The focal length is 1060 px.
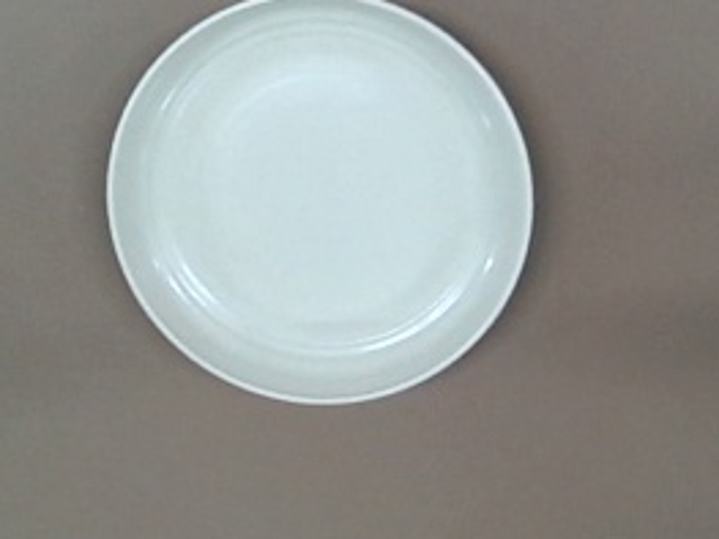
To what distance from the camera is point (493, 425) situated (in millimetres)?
546

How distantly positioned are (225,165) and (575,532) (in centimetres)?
26.4

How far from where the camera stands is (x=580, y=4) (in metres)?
0.480

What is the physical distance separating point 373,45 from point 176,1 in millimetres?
96

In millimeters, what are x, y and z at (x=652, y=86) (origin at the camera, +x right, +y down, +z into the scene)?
(138, -86, 487)

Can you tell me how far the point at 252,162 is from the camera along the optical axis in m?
0.511

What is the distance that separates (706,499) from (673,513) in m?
0.018

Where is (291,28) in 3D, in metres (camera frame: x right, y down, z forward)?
(-0.031, -0.111, 0.483)

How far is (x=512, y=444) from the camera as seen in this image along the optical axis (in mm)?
548

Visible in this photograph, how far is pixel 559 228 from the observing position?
0.512 metres

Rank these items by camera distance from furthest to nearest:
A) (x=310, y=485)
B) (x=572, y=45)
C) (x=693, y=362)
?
(x=310, y=485) → (x=693, y=362) → (x=572, y=45)

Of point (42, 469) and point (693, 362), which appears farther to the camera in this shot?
point (42, 469)

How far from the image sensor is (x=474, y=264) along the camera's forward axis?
1.676ft

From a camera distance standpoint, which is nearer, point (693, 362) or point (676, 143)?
point (676, 143)

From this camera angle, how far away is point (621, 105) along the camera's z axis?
0.491 meters

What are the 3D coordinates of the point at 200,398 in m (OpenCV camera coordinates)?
(-0.081, 0.066, 0.556)

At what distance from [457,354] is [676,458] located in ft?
0.435

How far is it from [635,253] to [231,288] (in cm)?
20.0

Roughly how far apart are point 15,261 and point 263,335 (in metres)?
0.131

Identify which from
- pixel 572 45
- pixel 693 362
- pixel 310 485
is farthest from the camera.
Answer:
pixel 310 485

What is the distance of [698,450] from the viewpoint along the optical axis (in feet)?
1.771

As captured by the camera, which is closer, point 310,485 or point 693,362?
point 693,362

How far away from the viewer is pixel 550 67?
48.9cm
